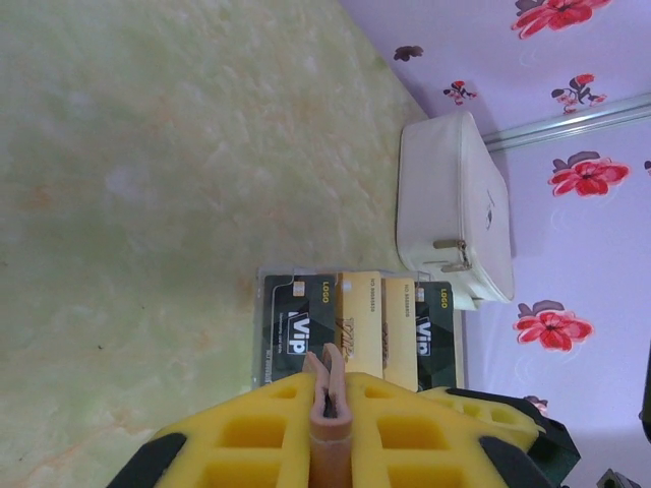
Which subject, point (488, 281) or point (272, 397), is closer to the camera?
point (272, 397)

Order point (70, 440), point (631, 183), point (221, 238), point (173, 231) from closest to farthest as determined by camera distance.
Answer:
point (70, 440)
point (173, 231)
point (221, 238)
point (631, 183)

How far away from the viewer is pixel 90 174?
21.0 centimetres

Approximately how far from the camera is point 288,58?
14.57 inches

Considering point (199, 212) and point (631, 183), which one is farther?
point (631, 183)

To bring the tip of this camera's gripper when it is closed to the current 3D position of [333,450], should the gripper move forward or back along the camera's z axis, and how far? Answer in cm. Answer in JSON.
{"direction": "back", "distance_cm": 3.0}

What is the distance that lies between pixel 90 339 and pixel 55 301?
0.025 metres

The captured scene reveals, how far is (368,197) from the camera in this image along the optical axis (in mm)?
469

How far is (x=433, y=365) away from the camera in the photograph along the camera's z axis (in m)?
0.309

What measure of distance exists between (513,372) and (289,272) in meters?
0.577

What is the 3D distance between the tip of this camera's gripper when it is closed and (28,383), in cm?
16.1

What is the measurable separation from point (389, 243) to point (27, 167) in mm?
386

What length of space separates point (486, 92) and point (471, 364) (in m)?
0.487

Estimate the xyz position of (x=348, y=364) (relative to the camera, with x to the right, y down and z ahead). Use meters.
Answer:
(0.017, 0.090, 0.299)

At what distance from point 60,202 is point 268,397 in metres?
0.178

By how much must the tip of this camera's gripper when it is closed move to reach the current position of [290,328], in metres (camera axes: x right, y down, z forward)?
(-0.027, 0.033, 0.199)

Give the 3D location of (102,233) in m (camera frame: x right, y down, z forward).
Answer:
(-0.119, -0.006, 0.212)

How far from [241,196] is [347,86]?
0.760ft

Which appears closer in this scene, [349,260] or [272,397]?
[272,397]

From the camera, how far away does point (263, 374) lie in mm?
291

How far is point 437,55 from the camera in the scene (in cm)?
58.0

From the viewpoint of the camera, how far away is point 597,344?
2.113 ft

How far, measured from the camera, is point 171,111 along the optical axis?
257 millimetres

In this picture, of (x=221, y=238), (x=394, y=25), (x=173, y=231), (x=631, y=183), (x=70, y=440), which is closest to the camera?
(x=70, y=440)

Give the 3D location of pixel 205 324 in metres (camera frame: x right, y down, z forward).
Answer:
(-0.078, 0.053, 0.260)

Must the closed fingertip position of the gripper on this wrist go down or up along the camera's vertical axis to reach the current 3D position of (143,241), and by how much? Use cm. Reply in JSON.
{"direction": "up", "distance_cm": 3.1}

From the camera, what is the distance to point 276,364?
0.291m
